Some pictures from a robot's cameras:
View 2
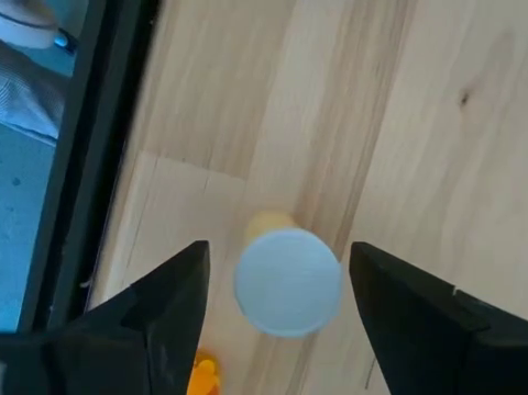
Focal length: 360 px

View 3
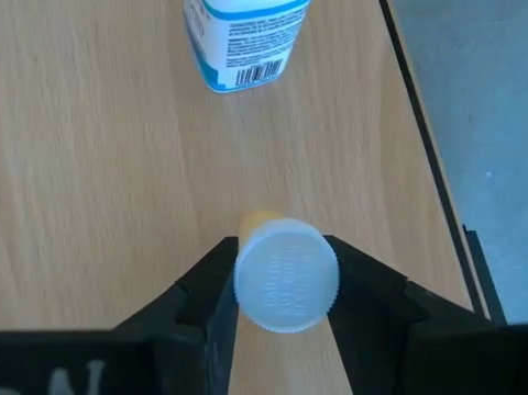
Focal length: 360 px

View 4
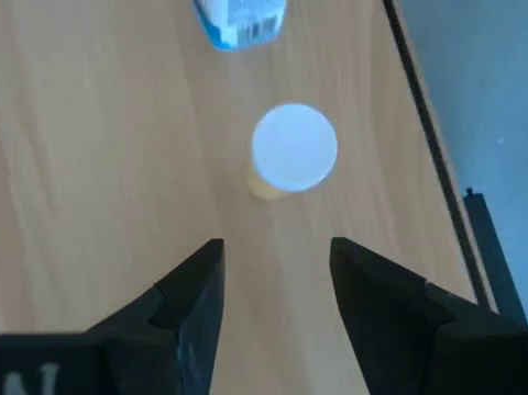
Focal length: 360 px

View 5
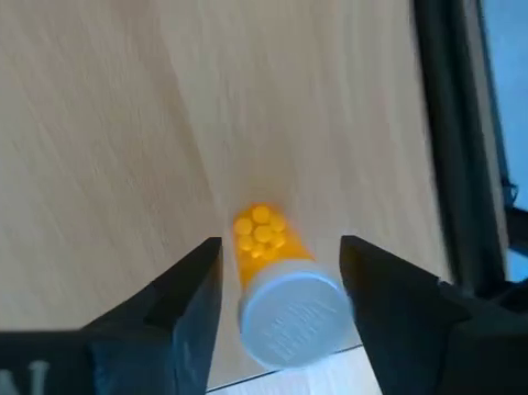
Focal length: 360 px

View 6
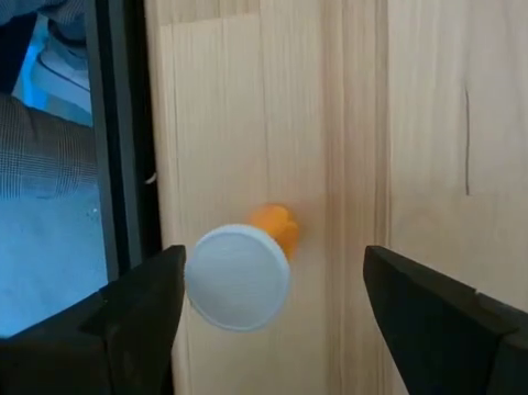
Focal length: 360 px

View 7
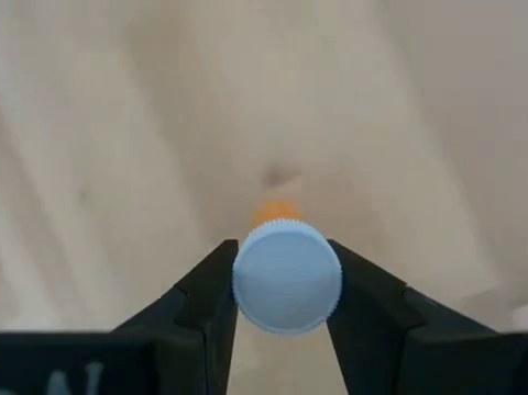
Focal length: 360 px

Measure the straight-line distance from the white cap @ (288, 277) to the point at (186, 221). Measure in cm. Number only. 14
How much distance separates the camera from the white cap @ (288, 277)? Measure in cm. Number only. 8
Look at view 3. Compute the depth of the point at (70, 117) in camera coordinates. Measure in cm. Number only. 14
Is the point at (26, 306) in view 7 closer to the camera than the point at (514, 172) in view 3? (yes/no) yes
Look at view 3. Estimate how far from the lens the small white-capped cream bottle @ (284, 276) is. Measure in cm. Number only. 8
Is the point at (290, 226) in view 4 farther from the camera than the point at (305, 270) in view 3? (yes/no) yes
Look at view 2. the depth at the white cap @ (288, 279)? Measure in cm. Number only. 9
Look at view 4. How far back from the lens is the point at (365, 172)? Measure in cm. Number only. 17
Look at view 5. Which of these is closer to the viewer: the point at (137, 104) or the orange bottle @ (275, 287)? orange bottle @ (275, 287)
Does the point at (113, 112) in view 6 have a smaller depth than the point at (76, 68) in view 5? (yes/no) no
